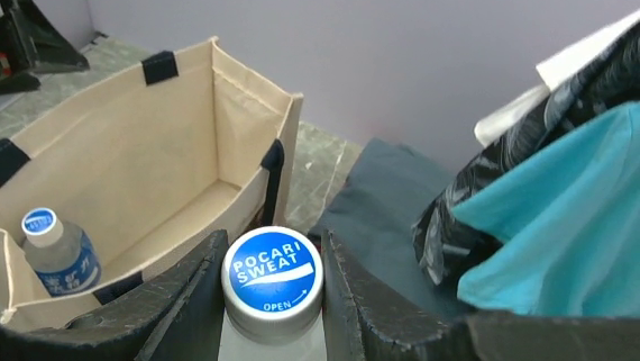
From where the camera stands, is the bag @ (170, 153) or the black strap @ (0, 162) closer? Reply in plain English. The black strap is nearer the lens.
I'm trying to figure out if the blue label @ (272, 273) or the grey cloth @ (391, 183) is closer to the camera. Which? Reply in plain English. The blue label sits closer.
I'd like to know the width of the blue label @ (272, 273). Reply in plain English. 2.4 centimetres
